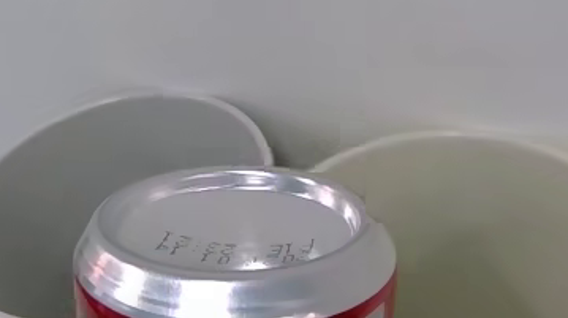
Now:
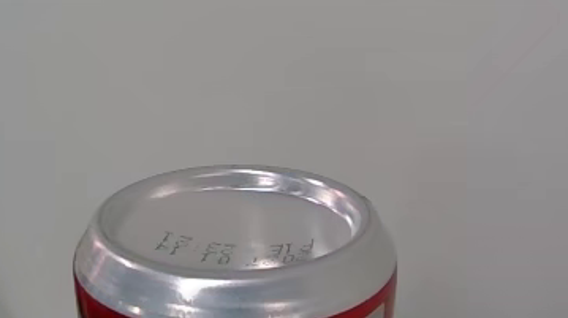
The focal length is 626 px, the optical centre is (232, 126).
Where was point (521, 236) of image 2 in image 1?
out of view
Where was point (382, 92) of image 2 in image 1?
out of view
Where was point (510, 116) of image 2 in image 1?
out of view
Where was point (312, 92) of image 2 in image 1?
out of view
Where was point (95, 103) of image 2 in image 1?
out of view
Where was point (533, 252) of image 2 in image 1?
out of view
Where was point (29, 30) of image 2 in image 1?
out of view
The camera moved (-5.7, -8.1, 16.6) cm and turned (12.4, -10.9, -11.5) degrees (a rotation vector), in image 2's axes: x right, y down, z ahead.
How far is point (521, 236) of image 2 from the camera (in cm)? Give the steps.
Match in image 1: out of view, so can't triangulate
Depth by eye ≈ 23.0 cm
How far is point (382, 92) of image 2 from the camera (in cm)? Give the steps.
Match in image 1: out of view, so can't triangulate
Depth by eye ≈ 25.1 cm
